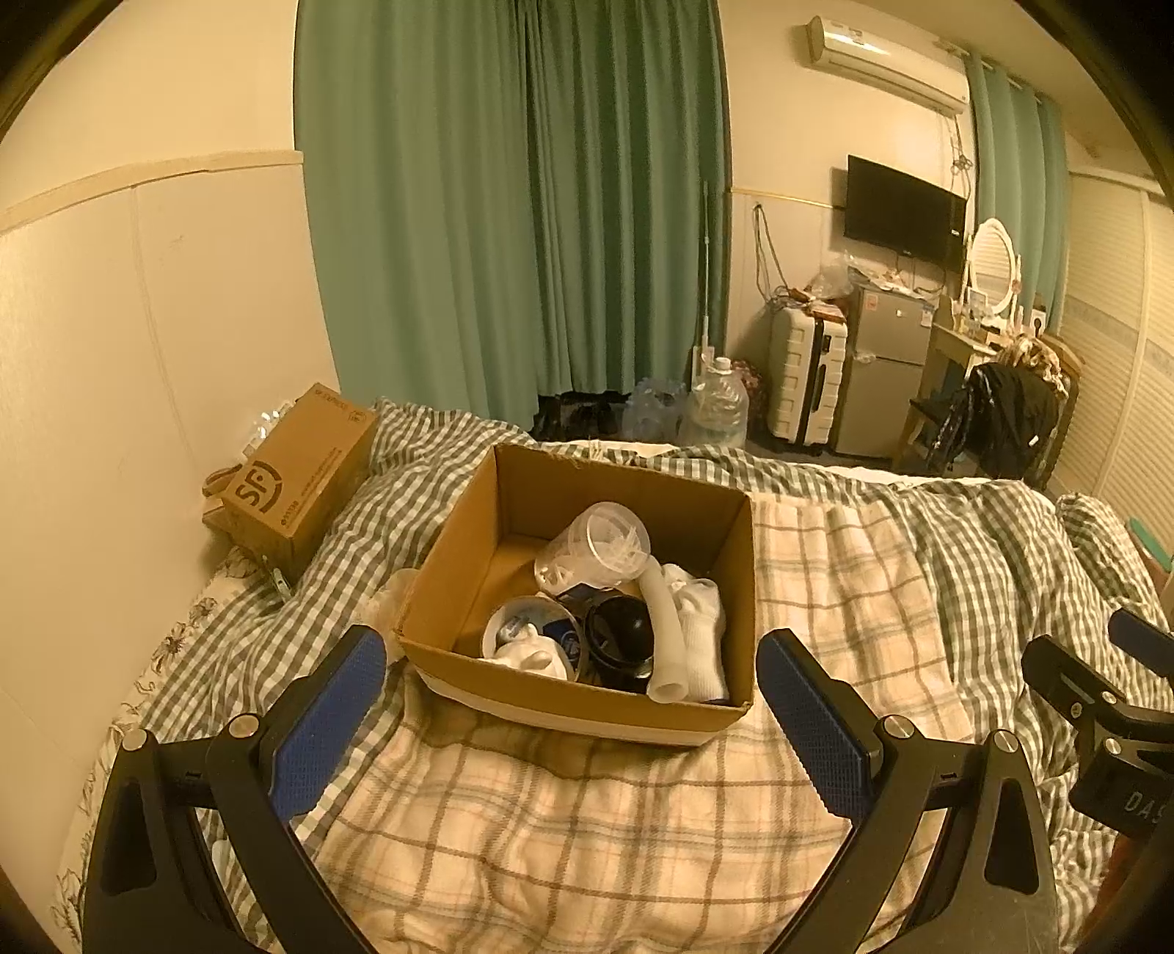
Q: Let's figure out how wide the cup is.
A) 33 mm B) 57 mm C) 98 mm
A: B) 57 mm
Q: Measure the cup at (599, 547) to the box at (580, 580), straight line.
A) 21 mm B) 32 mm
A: B) 32 mm
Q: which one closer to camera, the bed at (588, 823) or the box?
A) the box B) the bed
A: B) the bed
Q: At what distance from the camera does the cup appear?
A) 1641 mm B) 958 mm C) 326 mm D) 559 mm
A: C) 326 mm
